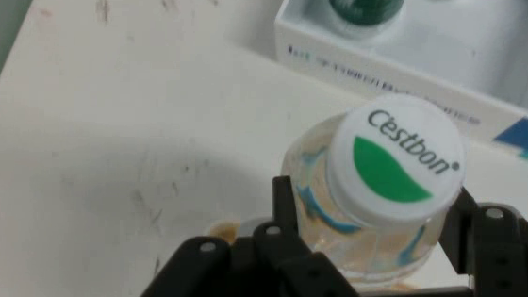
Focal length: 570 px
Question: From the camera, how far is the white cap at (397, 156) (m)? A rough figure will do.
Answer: 0.15m.

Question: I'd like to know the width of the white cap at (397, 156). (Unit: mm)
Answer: 35mm.

